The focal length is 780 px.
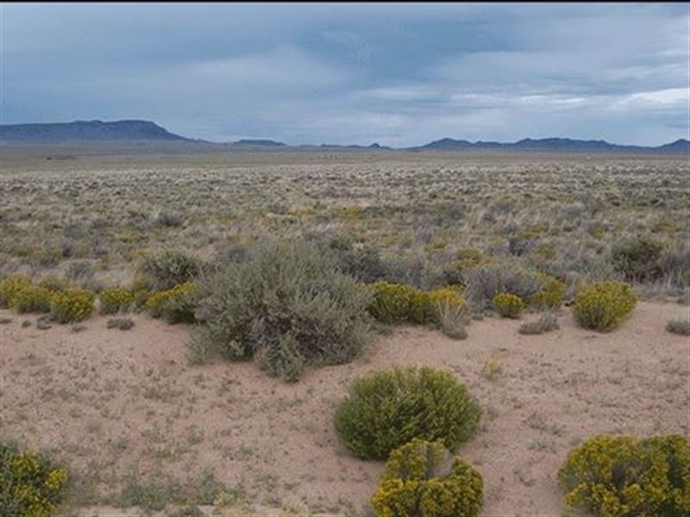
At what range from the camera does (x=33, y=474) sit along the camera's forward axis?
21.8 ft

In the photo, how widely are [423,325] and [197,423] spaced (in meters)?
3.58

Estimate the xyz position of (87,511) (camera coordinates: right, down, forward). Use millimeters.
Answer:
(-2117, 2082, 6449)

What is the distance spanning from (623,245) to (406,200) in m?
18.8

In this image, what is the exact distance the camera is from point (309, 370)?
8.91 m

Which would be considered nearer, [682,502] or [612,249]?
[682,502]

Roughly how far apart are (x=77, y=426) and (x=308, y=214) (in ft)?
65.4

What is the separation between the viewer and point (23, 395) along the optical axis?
861 cm

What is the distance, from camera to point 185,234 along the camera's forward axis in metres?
22.6

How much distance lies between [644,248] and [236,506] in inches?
430

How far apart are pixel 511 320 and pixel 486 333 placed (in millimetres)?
816

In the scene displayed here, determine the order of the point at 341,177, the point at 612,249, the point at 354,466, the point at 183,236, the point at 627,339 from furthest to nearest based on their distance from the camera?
the point at 341,177 > the point at 183,236 > the point at 612,249 > the point at 627,339 > the point at 354,466

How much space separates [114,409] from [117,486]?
152cm

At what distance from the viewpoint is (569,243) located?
1891 cm

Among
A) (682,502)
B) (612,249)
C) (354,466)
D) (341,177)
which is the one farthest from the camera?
(341,177)

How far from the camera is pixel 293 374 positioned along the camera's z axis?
8648 millimetres

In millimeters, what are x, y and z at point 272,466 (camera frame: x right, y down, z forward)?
(-665, 1901, 7156)

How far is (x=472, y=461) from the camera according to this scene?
712 cm

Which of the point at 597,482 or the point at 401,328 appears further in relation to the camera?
the point at 401,328

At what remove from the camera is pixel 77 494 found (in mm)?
6707

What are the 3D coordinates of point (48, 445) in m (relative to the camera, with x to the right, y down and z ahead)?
(-2.88, 1.82, 7.63)

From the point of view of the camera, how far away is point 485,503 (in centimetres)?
641

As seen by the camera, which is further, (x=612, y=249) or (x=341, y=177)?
(x=341, y=177)
